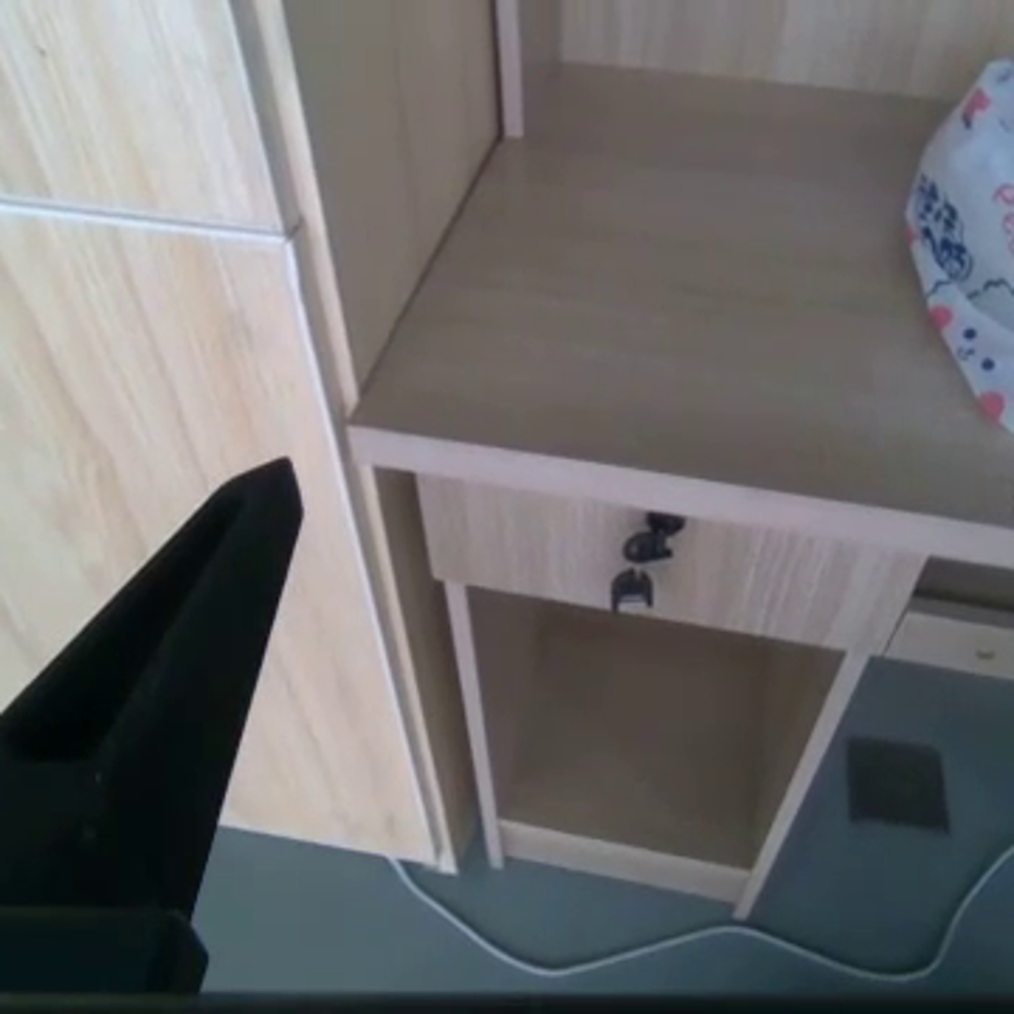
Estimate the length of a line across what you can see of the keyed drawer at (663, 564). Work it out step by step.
Actual size ≈ 27.2 cm
Edges: (427, 524), (902, 605)
Apparent size = √((902 − 427)² + (605 − 524)²) = 482 px
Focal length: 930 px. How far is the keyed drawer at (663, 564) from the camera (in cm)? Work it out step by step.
Depth = focal length × actual size / apparent size = 930 × 27.2 / 482 = 52.5 cm
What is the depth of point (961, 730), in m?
1.084
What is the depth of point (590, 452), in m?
0.463
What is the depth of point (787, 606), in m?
0.533
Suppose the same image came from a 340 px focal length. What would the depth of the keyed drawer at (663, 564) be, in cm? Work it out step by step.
Depth = focal length × actual size / apparent size = 340 × 27.2 / 482 = 19.2 cm
